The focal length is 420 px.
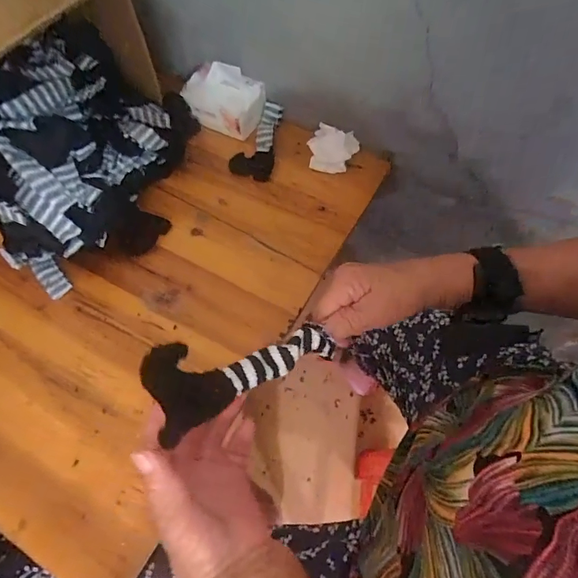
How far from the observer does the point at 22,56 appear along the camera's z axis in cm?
67.0

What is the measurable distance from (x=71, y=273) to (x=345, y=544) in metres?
0.530

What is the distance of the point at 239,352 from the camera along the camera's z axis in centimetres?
59.2

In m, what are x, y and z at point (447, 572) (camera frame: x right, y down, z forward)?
(0.097, 0.173, 0.259)

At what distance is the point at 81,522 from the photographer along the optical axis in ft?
1.604

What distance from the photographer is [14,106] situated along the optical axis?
24.60 inches

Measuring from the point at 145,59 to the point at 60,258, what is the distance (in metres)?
0.362

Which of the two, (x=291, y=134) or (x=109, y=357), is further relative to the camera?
(x=291, y=134)

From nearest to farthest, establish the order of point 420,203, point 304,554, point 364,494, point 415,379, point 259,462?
1. point 304,554
2. point 415,379
3. point 420,203
4. point 364,494
5. point 259,462

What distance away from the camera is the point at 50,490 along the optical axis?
0.504m

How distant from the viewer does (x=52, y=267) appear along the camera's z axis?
0.647m

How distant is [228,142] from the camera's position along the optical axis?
783 mm

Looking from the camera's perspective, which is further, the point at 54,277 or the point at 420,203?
the point at 420,203

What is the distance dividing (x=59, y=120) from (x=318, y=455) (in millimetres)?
828

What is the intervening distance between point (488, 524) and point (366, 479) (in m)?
0.652

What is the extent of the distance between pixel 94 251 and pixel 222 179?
24.2 cm

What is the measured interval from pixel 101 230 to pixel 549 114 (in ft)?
2.137

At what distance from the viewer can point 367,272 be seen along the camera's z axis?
0.354 metres

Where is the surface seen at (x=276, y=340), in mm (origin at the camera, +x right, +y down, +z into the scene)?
(-18, 73, 602)

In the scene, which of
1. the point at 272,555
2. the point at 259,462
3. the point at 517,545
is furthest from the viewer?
the point at 259,462

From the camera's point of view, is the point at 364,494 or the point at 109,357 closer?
the point at 109,357

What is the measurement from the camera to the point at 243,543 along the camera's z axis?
0.937 feet

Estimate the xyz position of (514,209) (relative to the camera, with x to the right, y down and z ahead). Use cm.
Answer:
(36.2, -12.8, 68.0)
